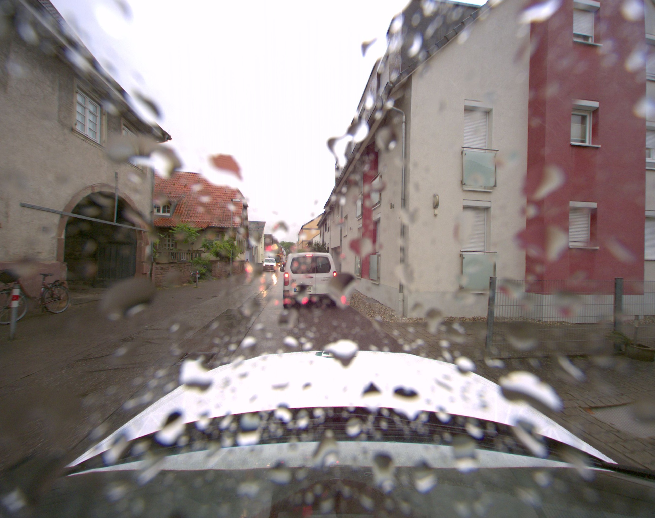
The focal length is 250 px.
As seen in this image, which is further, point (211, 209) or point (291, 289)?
point (211, 209)

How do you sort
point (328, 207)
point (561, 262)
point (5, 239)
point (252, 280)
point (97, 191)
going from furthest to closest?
point (328, 207), point (252, 280), point (97, 191), point (561, 262), point (5, 239)

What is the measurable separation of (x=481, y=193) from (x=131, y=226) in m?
12.6

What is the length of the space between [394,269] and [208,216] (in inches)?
760

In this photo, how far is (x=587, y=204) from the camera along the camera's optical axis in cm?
683

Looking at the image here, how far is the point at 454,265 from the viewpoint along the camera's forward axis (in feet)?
22.5

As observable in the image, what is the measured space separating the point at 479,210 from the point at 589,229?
3.17 m

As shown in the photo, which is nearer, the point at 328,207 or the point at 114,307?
the point at 114,307

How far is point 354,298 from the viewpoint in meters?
10.1

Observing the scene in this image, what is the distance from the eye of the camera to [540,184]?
6.76 m

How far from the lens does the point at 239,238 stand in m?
24.2

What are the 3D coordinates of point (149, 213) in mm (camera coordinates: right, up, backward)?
(-8216, 1943, -11005)

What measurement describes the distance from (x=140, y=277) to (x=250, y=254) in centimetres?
3380

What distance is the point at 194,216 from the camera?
69.2 ft

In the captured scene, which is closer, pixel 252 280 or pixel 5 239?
pixel 5 239

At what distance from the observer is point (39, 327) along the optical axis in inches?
190

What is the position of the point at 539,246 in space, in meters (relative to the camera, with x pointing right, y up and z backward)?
(5.71, 0.29, -6.74)

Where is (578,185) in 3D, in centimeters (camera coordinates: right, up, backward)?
(686, 199, -682)

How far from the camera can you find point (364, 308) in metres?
7.79

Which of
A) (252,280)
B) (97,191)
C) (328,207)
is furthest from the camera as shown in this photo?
(328,207)

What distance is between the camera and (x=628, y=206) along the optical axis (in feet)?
23.0

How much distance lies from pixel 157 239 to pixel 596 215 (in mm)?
16700

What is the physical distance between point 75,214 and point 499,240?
12323 mm
